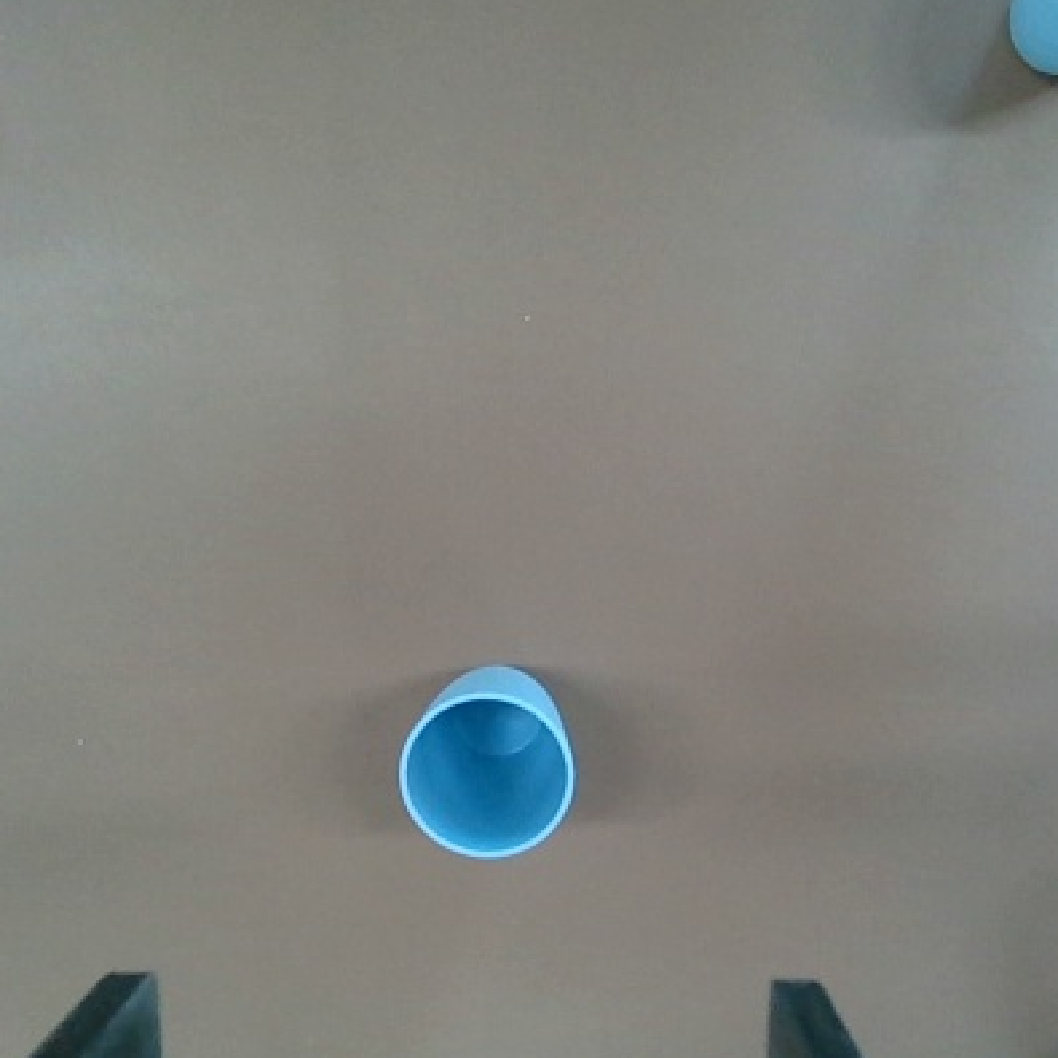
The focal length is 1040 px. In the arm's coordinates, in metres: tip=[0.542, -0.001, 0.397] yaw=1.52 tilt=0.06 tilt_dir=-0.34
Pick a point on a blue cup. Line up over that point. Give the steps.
Blue cup: pixel (486, 770)
Spot straight below the gripper: (526, 613)
Gap right in the image ≈ -0.022 m
Gap up in the image ≈ -0.082 m
Image right, in the arm's axes = (cos(yaw), sin(yaw)) = (cos(1.52), sin(1.52)) = (0.051, 0.999)
Image up, in the arm's axes = (-sin(yaw), cos(yaw)) = (-0.999, 0.051)
Move = gap right * image right + gap up * image up = -0.022 * (0.051, 0.999) + (-0.082) * (-0.999, 0.051) = (0.081, -0.026) m
Goal = tip + move = (0.542, -0.001) + (0.081, -0.026) = (0.623, -0.027) m
Length of the move = sqrt(0.081^2 + (-0.026)^2) = 0.085 m
Already lined up (within 0.02 m)? 0.085 >= 0.02, so no
